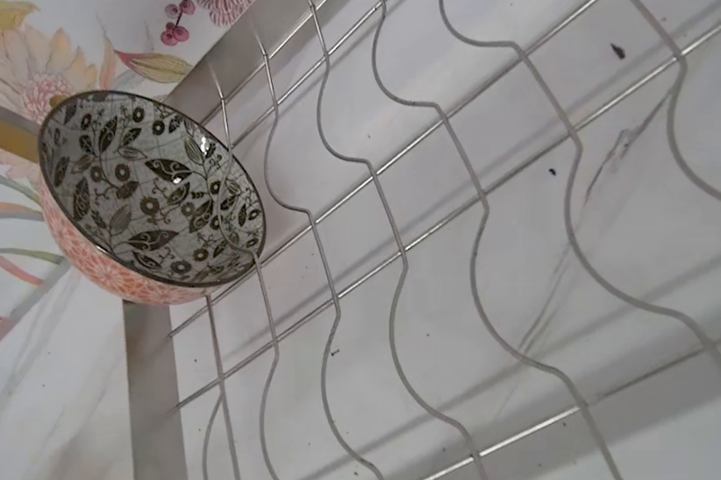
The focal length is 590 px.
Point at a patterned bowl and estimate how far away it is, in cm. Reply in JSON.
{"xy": [153, 221], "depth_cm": 33.6}
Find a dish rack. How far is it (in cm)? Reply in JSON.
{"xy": [697, 108], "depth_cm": 21.6}
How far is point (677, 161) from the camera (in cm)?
21.5
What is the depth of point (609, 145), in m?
0.23
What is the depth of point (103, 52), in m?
0.45
